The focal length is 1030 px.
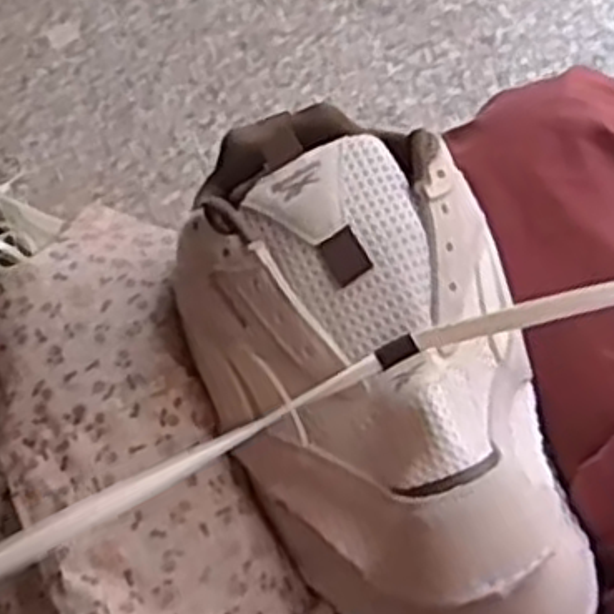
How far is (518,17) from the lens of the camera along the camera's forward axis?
97.3 cm

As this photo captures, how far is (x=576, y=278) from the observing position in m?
0.43

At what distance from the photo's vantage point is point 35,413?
428 millimetres

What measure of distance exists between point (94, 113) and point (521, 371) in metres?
0.67

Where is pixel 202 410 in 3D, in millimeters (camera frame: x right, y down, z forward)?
(-42, 40, 433)

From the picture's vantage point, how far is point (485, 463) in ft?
1.21

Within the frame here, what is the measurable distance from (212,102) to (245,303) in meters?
0.60

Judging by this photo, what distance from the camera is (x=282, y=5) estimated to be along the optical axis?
1002 mm

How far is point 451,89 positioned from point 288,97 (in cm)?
15.4

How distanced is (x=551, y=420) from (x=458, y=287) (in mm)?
75

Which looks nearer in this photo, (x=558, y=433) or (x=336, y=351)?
(x=336, y=351)

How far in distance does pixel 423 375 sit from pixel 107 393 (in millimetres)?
129

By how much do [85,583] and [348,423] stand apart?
11.0 centimetres

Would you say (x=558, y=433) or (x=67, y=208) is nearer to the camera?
(x=558, y=433)

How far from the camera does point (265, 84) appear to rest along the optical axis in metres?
0.96

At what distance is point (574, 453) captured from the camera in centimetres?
43.1

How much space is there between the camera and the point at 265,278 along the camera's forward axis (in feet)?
1.30

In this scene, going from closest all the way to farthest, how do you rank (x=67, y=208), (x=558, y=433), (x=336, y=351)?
(x=336, y=351)
(x=558, y=433)
(x=67, y=208)

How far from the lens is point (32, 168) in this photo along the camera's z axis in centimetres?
96.3

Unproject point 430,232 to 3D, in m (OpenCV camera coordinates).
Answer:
(0.049, -0.030, 0.403)

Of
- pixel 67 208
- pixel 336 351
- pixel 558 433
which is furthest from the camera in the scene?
pixel 67 208

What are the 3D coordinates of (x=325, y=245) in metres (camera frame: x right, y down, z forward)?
(0.007, -0.025, 0.401)
